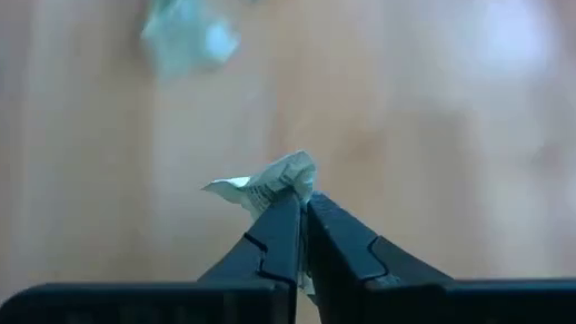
Work out whether the point at (280,74) or the point at (535,127) is the more distant one.
point at (535,127)
Is the point at (544,248) nearer to the point the photo was taken from than the point at (23,206)? Write 1 for yes and 0 for no.
0
From where this photo was taken, how far away is the point at (195,111) in cm? Round it. Number only.
13
In this photo, does the point at (361,94) lie less than 7 centimetres from the point the shot was taken from? Write 1 for yes and 0 for no.
0
What's the z-distance of the point at (229,204) from the camera in cm? Round it. Number only.
13
What distance is there between the point at (535,127) and the point at (23,206) in cm? Round it. Number only.
21
